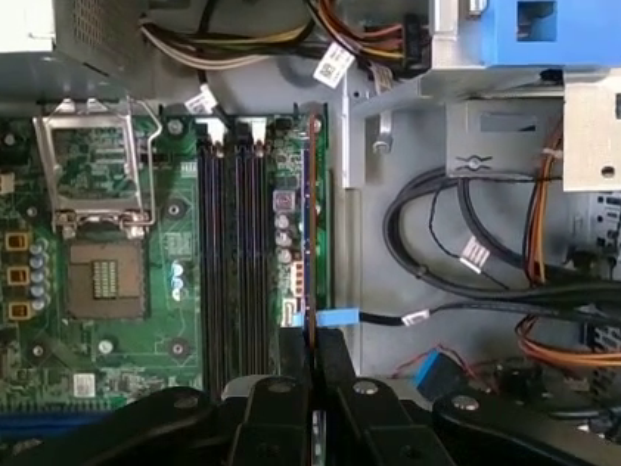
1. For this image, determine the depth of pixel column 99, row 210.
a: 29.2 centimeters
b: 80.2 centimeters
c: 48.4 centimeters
a
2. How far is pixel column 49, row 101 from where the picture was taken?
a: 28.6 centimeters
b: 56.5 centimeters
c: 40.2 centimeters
a
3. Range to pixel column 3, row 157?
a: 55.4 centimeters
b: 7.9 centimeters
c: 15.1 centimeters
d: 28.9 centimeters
d
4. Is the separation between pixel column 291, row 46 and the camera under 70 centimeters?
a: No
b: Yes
b
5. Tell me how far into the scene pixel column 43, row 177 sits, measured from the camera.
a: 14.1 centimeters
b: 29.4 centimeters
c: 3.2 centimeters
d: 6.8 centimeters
b
